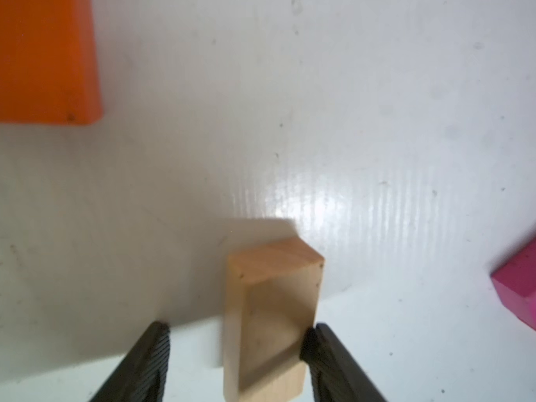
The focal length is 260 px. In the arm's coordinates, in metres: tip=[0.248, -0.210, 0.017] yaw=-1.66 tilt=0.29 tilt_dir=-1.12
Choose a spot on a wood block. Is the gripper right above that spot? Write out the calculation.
Wood block: at (272, 319)
Going straight down, the gripper lands at: (239, 335)
Gap right in the image: about 0.008 m
Gap up in the image: about 0.015 m
Image right, in the arm's axes = (cos(yaw), sin(yaw)) = (cos(-1.66), sin(-1.66)) = (-0.089, -0.996)
Image up, in the arm's axes = (-sin(yaw), cos(yaw)) = (0.996, -0.089)
Move = gap right * image right + gap up * image up = 0.008 * (-0.089, -0.996) + 0.015 * (0.996, -0.089) = (0.014, -0.009) m
Goal = tip + move = (0.248, -0.210) + (0.014, -0.009) = (0.262, -0.219) m
Length of the move = sqrt(0.014^2 + (-0.009)^2) = 0.017 m
Lined up (within 0.02 m)? 0.017 < 0.02, so yes
